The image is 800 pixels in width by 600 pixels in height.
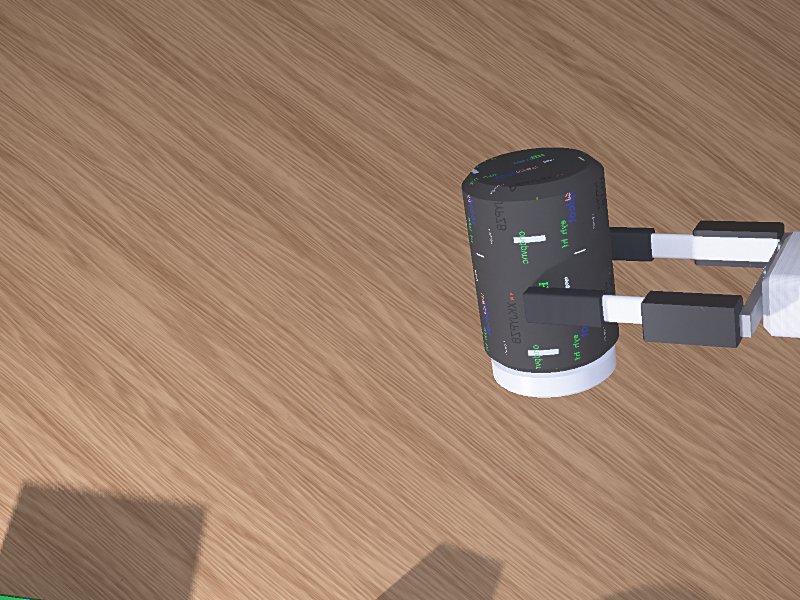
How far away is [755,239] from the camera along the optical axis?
0.651 metres

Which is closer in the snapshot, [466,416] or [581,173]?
[581,173]

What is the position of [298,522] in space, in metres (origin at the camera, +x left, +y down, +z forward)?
(0.077, 0.169, 0.925)

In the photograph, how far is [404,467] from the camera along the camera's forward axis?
3.068ft

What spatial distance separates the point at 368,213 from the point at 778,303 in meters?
0.463

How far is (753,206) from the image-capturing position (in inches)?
38.90

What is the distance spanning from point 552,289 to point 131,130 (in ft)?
1.671

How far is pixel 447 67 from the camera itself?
102.5cm

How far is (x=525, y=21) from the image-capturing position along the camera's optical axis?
103.5 cm

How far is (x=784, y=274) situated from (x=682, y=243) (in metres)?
0.097

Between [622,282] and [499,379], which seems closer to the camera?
[499,379]

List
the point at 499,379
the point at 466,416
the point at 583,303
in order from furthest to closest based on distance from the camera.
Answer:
the point at 466,416
the point at 499,379
the point at 583,303

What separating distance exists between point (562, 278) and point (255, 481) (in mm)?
388

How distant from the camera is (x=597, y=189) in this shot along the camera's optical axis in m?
0.632

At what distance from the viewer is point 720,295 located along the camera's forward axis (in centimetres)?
58.4

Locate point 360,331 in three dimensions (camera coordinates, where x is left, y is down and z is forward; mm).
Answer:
(31, 25, 964)

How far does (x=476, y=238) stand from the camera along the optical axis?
0.647 m

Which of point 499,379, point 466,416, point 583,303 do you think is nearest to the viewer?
point 583,303

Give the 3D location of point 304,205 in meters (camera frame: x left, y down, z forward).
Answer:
(0.078, -0.077, 0.993)

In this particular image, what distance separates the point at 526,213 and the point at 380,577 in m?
0.394

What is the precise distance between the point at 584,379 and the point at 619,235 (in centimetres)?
8.6

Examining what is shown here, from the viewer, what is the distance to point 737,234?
65.5 centimetres
